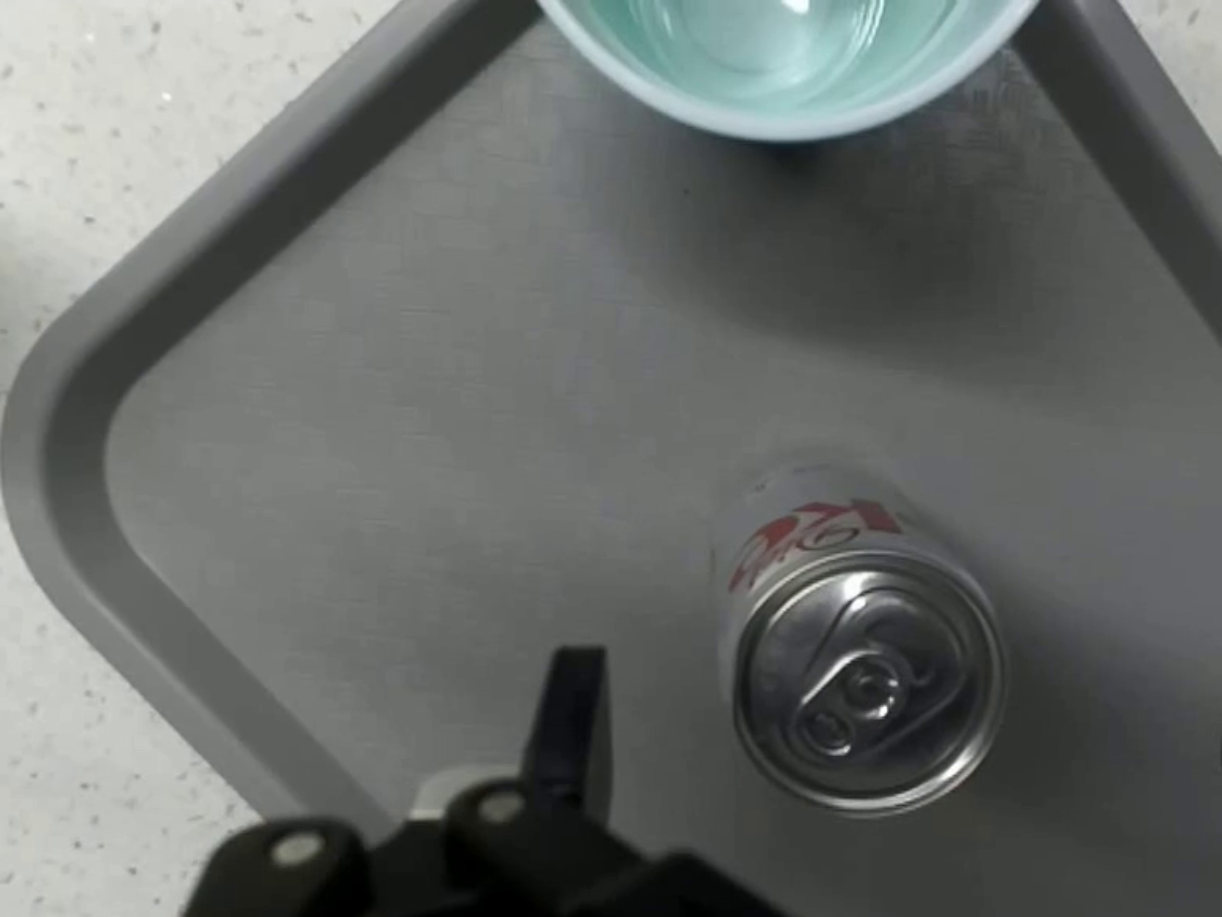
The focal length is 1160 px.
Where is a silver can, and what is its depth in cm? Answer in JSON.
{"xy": [863, 661], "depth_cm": 22.3}
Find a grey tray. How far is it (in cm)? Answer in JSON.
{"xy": [400, 408], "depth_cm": 31.4}
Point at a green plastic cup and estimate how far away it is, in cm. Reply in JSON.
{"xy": [759, 68], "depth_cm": 29.0}
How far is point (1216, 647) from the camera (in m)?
0.332
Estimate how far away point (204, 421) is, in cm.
31.5
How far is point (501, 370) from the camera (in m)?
0.312
